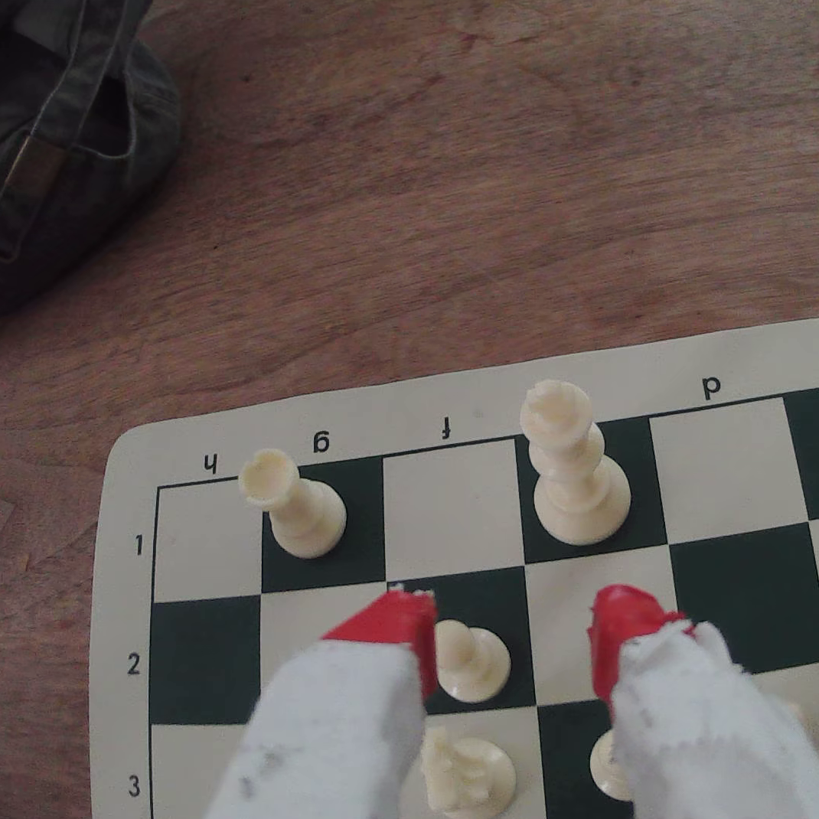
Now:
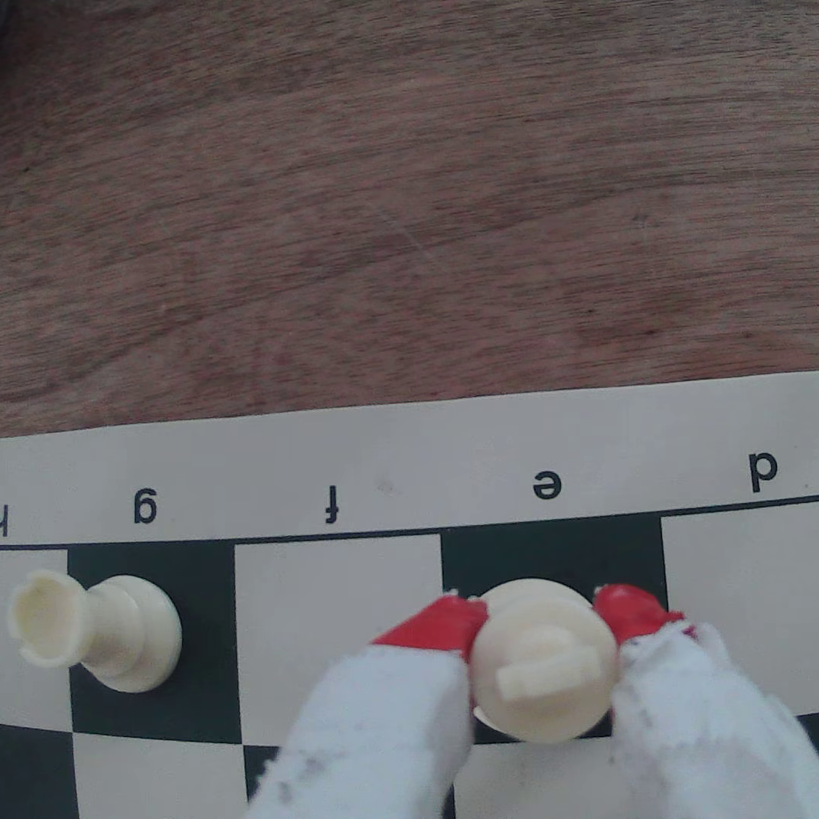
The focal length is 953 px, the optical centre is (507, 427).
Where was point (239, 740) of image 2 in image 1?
[384, 580]
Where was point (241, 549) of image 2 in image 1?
[387, 460]
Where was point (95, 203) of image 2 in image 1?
[272, 267]
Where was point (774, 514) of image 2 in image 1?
[720, 412]
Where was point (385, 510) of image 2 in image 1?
[479, 428]
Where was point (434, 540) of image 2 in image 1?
[510, 443]
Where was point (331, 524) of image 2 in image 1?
[445, 439]
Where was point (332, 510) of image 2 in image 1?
[446, 431]
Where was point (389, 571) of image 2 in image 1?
[482, 465]
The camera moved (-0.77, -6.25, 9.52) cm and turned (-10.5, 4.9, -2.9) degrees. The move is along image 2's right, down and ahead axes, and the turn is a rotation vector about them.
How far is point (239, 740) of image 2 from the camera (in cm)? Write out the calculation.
In image 1: (384, 580)
Lens distortion: too large to triangulate
Depth ≈ 15.2 cm
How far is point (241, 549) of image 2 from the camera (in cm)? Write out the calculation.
In image 1: (387, 460)
Lens distortion: too large to triangulate
Depth ≈ 16.1 cm
